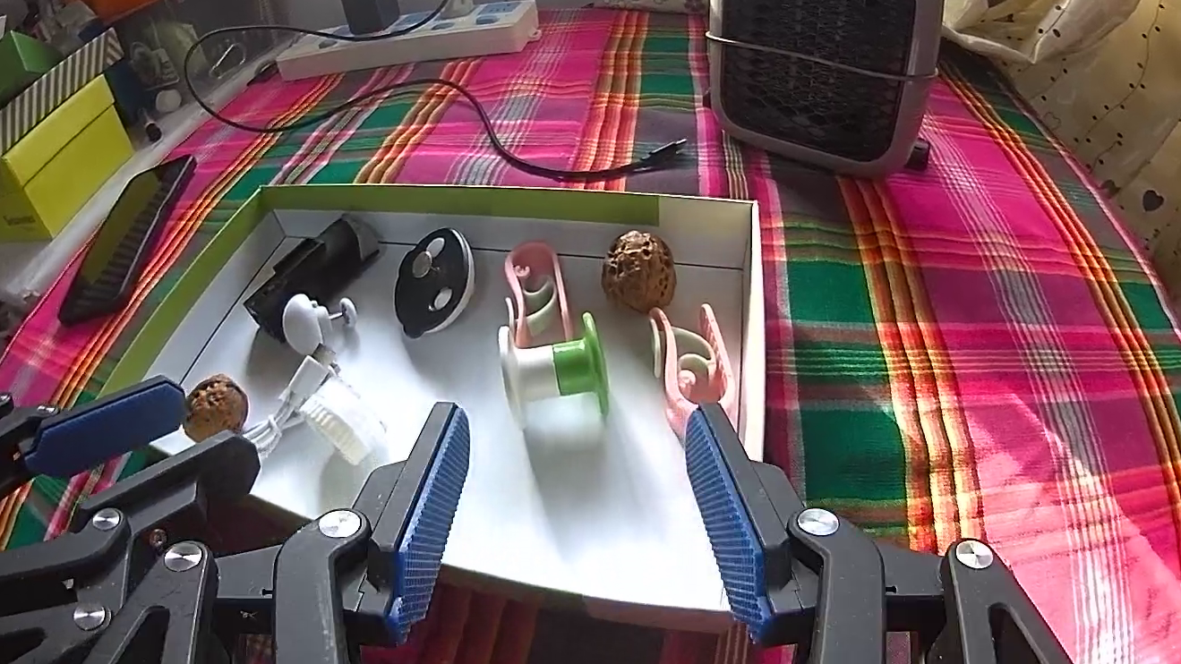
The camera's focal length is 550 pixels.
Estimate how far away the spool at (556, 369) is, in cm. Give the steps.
Physical size ≈ 3.1 cm
Edge pixels: (503, 377), (605, 363)
Apparent size = √((605 - 503)² + (377 - 363)²) = 103 px
Depth = focal length × physical size / apparent size = 550 × 3.1 / 103 = 16.6 cm
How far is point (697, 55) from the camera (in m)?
0.39
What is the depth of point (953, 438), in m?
0.15
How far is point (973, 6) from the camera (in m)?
0.34
